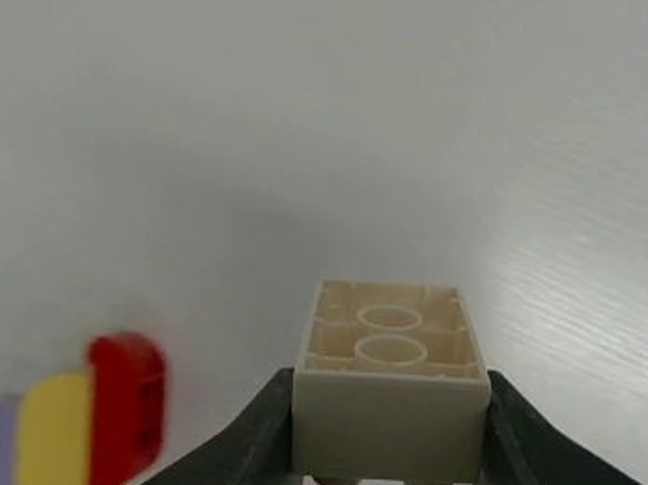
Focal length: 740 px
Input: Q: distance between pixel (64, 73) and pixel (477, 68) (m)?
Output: About 0.178 meters.
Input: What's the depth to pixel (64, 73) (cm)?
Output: Estimated at 33.4 centimeters.
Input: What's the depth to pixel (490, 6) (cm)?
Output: It's about 30.4 centimeters away.
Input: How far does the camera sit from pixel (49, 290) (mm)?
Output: 329 millimeters or so.
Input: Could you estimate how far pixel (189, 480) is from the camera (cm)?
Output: Around 8.9 centimeters.
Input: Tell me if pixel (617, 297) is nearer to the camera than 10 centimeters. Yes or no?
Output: no
